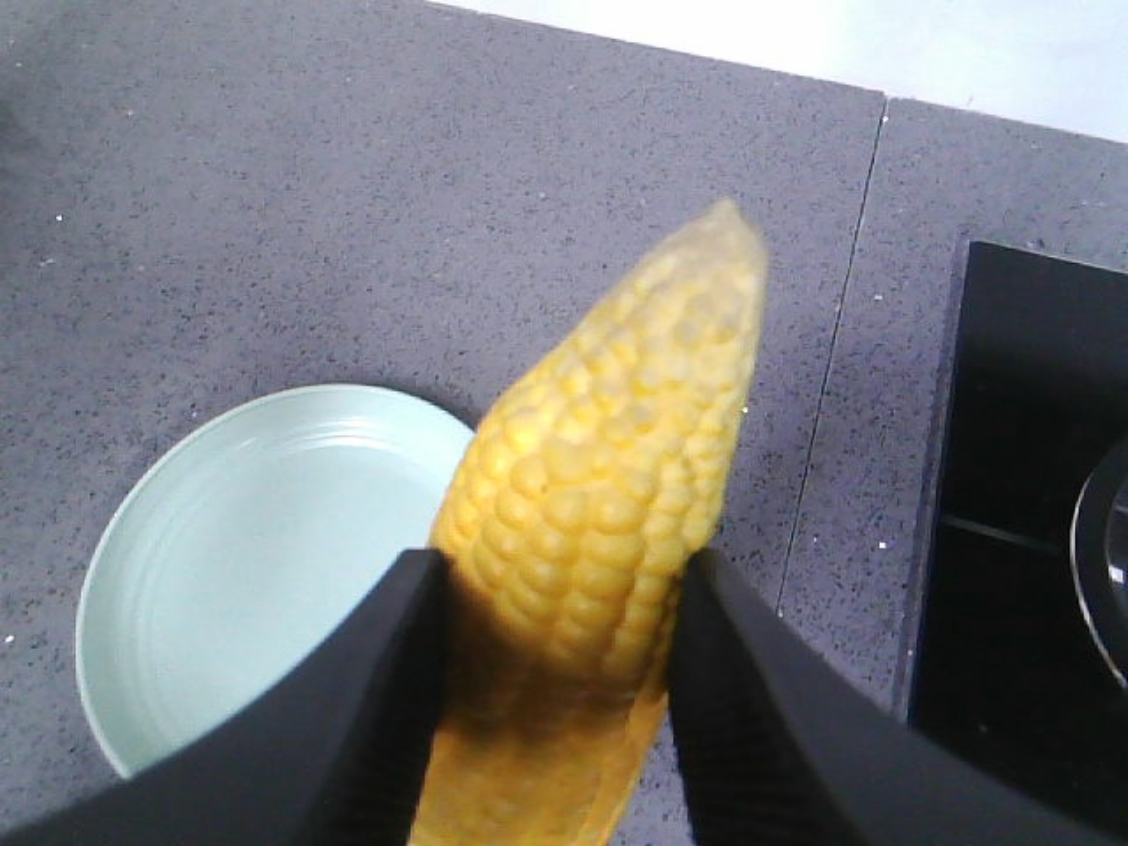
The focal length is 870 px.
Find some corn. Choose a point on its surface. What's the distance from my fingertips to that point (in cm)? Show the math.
Where the fingertips would meet: pixel (563, 615), depth: about 12.0 cm
Corn: pixel (586, 494), depth: about 10.4 cm
Forward = object depth - fingertip depth = 10.4 - 12.0 = -1.6 cm
Right of the fingertips: about 0.3 cm
Down from the fingertips: about -1.8 cm
Straight-line distance = sqrt(forward^2 + right^2 + down^2) = sqrt((-1.6)^2 + 0.3^2 + (-1.8)^2) = 2.4 cm
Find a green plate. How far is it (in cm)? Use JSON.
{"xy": [268, 520], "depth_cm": 41.4}
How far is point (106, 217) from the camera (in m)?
0.523
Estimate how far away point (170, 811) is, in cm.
6.1
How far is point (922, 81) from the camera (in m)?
0.547
